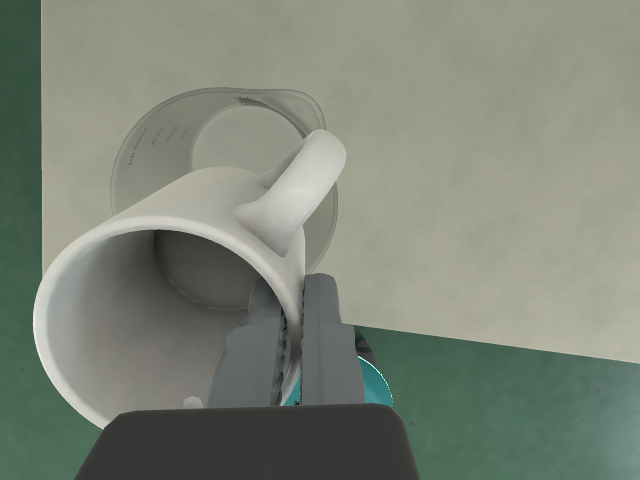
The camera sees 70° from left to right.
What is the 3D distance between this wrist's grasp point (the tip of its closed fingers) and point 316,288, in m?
0.019

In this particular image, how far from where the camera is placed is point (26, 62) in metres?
1.168

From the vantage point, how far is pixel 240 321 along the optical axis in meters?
0.219

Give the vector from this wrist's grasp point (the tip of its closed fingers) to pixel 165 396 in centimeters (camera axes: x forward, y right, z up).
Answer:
(-0.1, -4.7, -3.7)

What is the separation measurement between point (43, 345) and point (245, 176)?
0.098 m

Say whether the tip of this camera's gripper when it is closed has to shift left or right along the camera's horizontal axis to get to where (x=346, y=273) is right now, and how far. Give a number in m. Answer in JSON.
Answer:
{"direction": "right", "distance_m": 0.033}

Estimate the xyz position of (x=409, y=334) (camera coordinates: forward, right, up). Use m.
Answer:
(1.460, 0.285, -0.301)

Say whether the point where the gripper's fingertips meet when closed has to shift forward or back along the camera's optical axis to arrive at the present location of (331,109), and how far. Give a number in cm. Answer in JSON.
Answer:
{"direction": "forward", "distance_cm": 20.4}

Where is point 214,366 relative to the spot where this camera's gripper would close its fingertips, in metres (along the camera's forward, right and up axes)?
(0.019, -0.034, -0.031)

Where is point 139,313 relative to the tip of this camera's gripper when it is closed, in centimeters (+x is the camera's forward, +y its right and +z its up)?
(2.4, -6.7, -1.1)

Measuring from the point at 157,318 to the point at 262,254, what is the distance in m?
0.093

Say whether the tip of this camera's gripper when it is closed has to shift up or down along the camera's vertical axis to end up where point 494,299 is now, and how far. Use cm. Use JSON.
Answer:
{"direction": "down", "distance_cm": 3.6}

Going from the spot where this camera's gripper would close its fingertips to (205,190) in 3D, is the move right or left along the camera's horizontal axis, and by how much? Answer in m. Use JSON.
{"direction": "left", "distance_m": 0.031}

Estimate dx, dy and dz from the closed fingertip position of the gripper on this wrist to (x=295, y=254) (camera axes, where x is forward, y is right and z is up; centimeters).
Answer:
(-0.1, 0.0, 1.5)

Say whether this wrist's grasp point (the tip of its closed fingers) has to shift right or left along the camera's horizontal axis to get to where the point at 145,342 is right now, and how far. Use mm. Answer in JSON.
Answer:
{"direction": "left", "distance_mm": 61}

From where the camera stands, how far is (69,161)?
14.71 inches

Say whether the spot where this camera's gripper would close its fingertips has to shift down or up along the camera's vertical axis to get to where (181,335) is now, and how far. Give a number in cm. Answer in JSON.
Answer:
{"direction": "down", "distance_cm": 2.2}

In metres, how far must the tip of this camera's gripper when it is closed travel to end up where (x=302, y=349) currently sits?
0.044

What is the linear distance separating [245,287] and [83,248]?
10.7 cm

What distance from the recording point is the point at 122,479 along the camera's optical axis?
39mm
